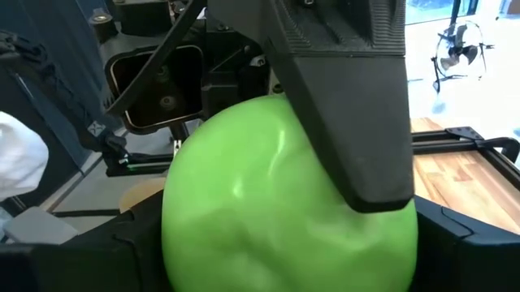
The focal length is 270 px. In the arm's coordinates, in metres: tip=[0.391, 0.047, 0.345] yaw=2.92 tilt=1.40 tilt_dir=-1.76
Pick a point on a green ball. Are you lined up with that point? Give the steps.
Green ball: at (266, 234)
Going straight down, the gripper lands at: (283, 189)
Error right in the picture ≈ -0.004 m
Error up in the picture ≈ -0.042 m
Picture right, in the arm's axes = (cos(yaw), sin(yaw)) = (cos(2.92), sin(2.92)) = (-0.976, 0.220)
Picture up, in the arm's axes = (-sin(yaw), cos(yaw)) = (-0.220, -0.976)
Move = error right * picture right + error up * picture up = -0.004 * (-0.976, 0.220) + (-0.042) * (-0.220, -0.976) = (0.013, 0.040) m
Goal = tip + move = (0.391, 0.047) + (0.013, 0.040) = (0.404, 0.087) m
Length of the move = sqrt(0.013^2 + 0.040^2) = 0.042 m
Lined up (within 0.02 m)? 0.042 >= 0.02, so no
